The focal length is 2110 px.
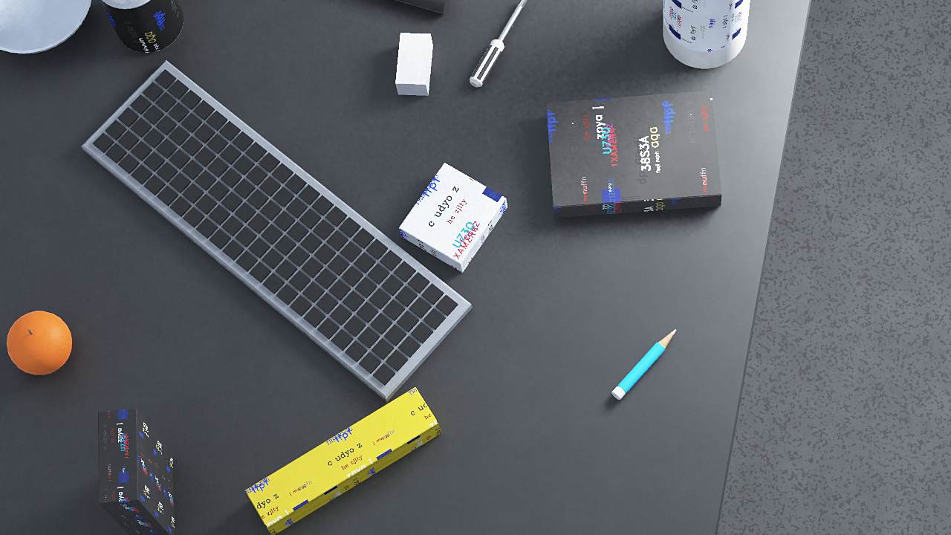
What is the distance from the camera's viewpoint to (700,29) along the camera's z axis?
6.988ft

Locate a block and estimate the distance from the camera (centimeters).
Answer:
(414, 64), 220.9 centimeters

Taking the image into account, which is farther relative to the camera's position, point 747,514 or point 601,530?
point 747,514

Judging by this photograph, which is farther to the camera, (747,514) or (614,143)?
(747,514)

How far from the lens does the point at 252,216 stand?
7.138 ft

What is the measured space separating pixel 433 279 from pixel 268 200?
0.639 feet

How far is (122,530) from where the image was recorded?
2.08 m

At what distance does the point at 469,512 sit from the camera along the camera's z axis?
206.4 centimetres

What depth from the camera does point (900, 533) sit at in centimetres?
274.3

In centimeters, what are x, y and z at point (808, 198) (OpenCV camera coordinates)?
(46.1, -9.6, 291.7)

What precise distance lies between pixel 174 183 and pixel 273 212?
110 mm

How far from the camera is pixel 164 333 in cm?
215.3

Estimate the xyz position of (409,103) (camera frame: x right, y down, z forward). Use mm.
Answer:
(-69, -173, 2223)

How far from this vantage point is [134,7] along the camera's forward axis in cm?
216.7

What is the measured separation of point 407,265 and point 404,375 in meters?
0.12

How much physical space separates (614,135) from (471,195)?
0.16 m

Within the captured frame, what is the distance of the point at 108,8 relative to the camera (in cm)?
218.1

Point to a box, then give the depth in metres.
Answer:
[343, 461], 2.053 metres

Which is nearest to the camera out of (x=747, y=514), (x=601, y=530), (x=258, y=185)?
(x=601, y=530)
